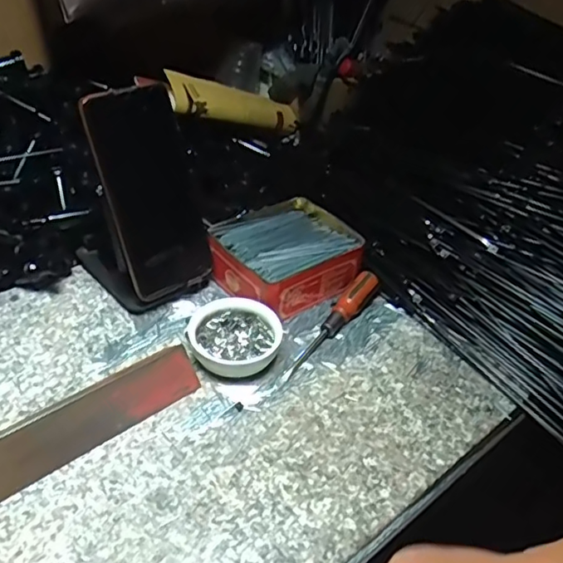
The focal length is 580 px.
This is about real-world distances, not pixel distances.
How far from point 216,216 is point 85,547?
332mm

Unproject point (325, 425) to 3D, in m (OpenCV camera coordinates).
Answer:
(0.032, 0.106, 0.425)

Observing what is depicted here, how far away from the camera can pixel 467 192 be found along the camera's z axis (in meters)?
0.582

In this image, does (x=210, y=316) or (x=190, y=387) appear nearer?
(x=190, y=387)

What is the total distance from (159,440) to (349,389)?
151 millimetres

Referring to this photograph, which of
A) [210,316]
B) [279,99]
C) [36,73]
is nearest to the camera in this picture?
[210,316]

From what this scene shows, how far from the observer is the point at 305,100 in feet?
2.543

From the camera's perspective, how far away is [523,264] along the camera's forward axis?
53.4cm

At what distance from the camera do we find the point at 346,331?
1.657ft

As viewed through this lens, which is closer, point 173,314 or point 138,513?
point 138,513

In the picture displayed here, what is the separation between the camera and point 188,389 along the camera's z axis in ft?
1.425

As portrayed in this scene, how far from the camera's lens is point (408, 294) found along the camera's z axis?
0.538m

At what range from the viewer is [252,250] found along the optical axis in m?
0.525

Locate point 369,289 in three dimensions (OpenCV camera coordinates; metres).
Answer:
(0.080, 0.007, 0.525)

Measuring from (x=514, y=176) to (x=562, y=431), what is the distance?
255 millimetres

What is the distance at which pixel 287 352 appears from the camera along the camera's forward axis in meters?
0.477

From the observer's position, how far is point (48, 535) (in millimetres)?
341

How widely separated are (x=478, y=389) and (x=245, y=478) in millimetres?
207

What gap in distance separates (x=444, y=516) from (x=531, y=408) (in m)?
0.115

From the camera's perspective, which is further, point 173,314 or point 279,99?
point 279,99

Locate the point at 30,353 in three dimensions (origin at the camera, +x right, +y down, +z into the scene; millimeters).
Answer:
(-197, 56, 453)

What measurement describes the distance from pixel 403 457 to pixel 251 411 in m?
0.114

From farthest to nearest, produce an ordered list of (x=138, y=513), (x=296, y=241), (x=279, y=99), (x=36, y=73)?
(x=279, y=99) > (x=36, y=73) > (x=296, y=241) > (x=138, y=513)
